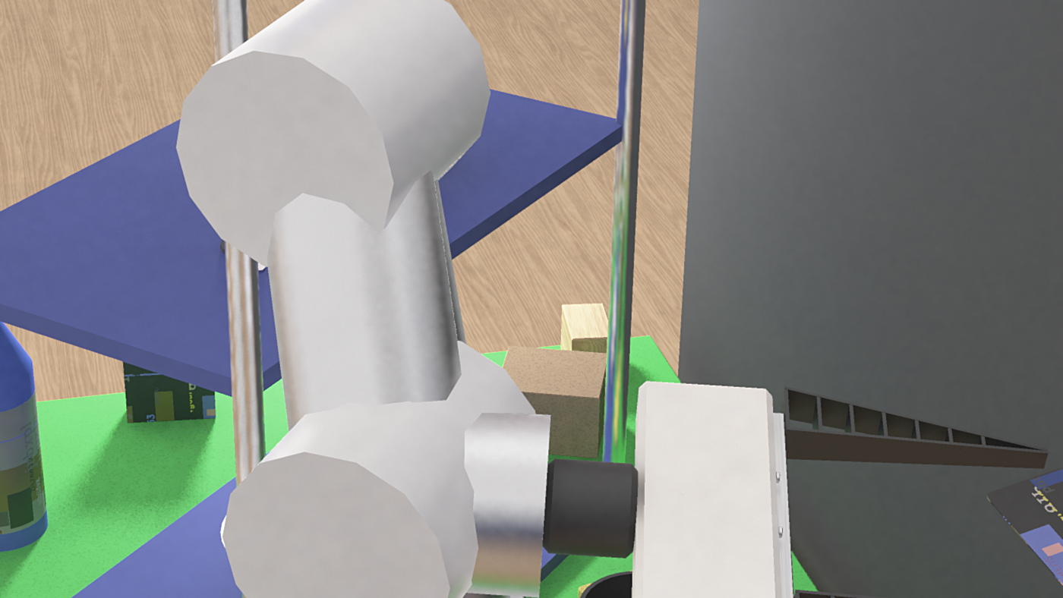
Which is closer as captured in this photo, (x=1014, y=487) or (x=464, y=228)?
(x=1014, y=487)

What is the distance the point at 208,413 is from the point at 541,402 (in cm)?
27.5

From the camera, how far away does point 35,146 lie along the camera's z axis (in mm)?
4459

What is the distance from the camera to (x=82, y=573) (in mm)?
1574

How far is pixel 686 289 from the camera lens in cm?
190.7

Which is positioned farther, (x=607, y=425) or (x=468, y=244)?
(x=607, y=425)

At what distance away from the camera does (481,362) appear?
0.998 meters

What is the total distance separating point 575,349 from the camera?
1819mm

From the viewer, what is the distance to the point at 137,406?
175.6cm

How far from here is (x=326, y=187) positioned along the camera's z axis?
968mm

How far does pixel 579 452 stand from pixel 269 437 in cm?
24.8

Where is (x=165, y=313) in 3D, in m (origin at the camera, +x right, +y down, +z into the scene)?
(-0.207, 0.008, 1.244)

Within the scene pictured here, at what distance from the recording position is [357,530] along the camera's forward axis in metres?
0.922

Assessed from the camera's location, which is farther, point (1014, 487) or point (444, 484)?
point (1014, 487)

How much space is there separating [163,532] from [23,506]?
102 mm

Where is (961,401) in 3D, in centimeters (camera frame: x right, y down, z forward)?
(27.0, 6.5, 137.9)

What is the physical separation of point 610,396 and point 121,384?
212.0cm
